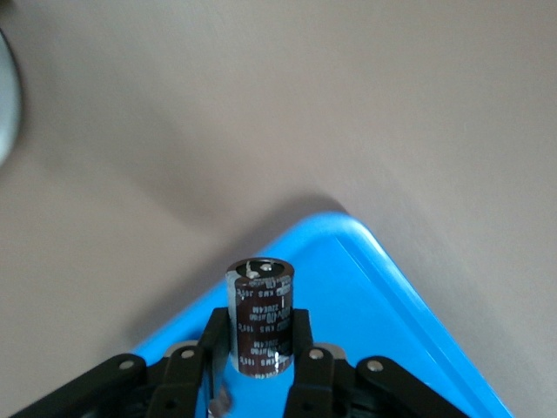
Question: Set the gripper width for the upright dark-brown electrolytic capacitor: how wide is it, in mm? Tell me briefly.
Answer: Around 27 mm across.

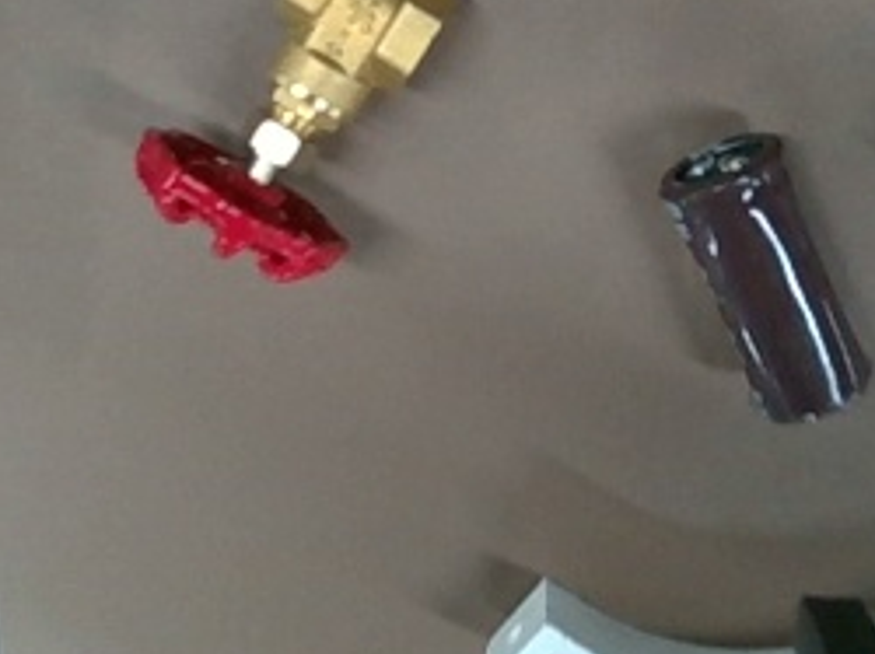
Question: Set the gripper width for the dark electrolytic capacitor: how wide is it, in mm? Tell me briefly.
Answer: Around 24 mm across.

